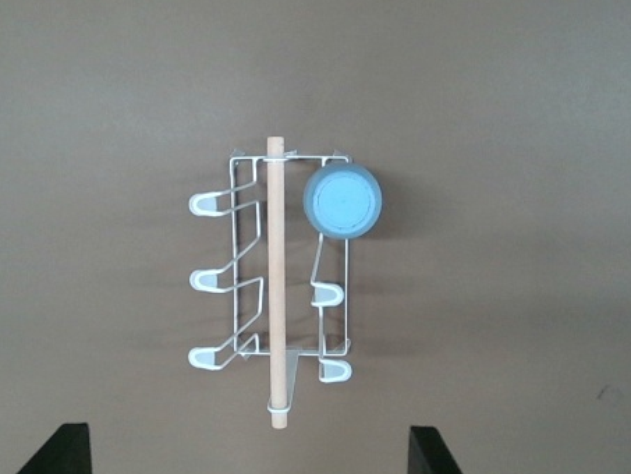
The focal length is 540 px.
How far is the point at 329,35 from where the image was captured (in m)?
0.594

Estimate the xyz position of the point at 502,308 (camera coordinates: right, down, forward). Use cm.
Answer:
(21.3, 8.3, 62.9)

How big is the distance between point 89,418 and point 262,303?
0.898 ft

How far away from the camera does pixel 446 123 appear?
603 mm

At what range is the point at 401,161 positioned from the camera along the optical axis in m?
0.610

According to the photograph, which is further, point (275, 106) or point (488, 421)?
point (488, 421)

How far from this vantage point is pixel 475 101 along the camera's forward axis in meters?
0.599

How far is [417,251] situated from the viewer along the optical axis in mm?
623

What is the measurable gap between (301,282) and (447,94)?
0.864ft

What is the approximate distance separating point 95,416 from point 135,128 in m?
0.363

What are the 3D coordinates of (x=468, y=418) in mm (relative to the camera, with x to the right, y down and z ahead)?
(182, 217, 648)

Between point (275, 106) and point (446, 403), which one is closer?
point (275, 106)

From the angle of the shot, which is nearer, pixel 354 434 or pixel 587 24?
pixel 587 24

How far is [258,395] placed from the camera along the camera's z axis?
25.69 inches

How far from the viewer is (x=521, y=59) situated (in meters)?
0.592

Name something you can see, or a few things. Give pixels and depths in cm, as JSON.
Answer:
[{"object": "cup", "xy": [343, 201], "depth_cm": 45.4}]

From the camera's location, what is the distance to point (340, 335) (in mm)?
636

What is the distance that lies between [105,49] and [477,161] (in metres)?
0.435
